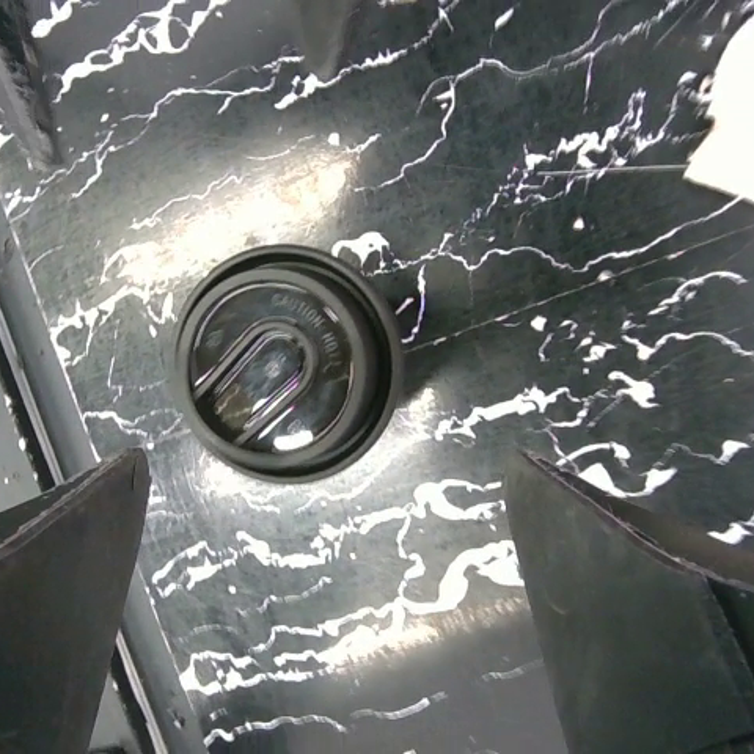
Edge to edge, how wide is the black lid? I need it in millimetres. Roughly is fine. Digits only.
80
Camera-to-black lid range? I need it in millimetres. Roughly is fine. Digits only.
217
